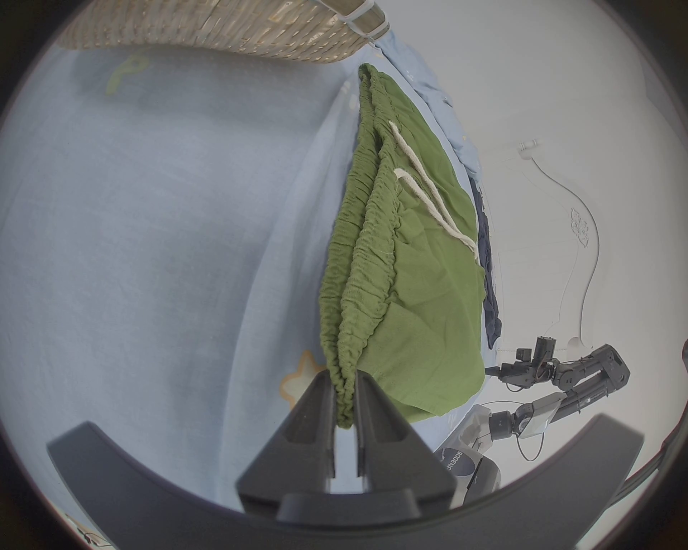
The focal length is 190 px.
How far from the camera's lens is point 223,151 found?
69 mm

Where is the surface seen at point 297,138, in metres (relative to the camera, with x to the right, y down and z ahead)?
(-0.029, -0.086, 0.099)

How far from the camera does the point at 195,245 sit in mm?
61

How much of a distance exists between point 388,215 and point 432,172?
12.7cm

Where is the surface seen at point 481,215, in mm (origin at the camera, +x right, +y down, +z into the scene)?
(626, -272, 697)

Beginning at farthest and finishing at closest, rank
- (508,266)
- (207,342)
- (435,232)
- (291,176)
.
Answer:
1. (508,266)
2. (435,232)
3. (291,176)
4. (207,342)

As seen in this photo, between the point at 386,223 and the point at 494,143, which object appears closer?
the point at 386,223

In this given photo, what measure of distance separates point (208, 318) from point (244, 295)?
0.017 m

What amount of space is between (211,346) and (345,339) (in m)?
0.060

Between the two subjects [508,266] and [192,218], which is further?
[508,266]

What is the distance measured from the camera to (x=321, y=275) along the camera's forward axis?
100mm

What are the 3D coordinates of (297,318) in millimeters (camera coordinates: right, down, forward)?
(-23, 21, 89)

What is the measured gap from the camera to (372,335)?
0.099 metres

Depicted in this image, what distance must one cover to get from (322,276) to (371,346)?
4.8 centimetres

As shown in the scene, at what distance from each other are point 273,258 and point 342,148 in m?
0.105

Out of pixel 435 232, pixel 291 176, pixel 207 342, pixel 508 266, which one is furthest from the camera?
pixel 508 266

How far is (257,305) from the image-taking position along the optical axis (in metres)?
0.075

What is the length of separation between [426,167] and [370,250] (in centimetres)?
15.3

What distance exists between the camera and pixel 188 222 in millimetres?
59

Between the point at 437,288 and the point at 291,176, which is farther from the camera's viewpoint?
the point at 437,288

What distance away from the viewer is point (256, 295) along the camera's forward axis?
0.248 ft

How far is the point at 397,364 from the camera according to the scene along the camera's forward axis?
109 millimetres

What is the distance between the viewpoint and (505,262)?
0.821 m
